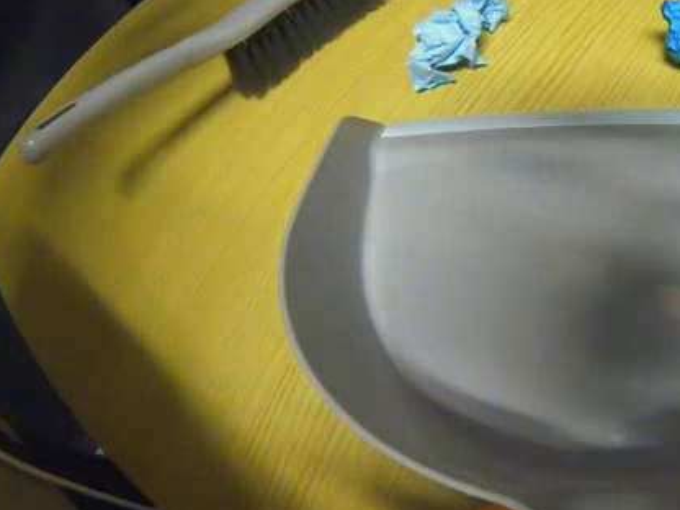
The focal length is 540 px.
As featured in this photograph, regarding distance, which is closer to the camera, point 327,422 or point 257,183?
point 327,422

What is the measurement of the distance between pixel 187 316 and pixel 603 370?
0.695 feet

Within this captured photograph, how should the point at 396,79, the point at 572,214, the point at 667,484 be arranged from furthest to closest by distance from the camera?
1. the point at 396,79
2. the point at 572,214
3. the point at 667,484

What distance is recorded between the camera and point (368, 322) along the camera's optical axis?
6.90 inches

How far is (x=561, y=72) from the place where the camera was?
9.16 inches

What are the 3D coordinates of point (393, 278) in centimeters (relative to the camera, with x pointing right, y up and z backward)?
(1.9, -0.9, -18.1)

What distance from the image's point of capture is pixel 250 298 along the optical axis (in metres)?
0.256

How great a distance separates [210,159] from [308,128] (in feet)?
0.250

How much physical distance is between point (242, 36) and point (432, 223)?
0.199 m

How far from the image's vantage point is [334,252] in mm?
180

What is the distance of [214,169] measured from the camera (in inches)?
12.61

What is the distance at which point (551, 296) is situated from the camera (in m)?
0.158

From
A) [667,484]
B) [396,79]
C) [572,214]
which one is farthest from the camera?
[396,79]

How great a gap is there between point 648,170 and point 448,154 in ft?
0.234

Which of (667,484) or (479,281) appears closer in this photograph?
(667,484)

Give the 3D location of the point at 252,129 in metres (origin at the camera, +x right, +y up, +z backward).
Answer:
(-0.061, 0.084, -0.321)

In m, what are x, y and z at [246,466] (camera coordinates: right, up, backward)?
(-0.053, -0.101, -0.219)

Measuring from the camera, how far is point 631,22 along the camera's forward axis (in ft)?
0.755

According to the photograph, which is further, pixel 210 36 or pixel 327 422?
pixel 210 36

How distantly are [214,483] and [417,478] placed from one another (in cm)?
10.6

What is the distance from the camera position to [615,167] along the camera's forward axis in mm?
153

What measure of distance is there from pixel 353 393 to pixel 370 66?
0.230m

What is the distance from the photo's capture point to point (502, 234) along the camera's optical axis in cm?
17.0
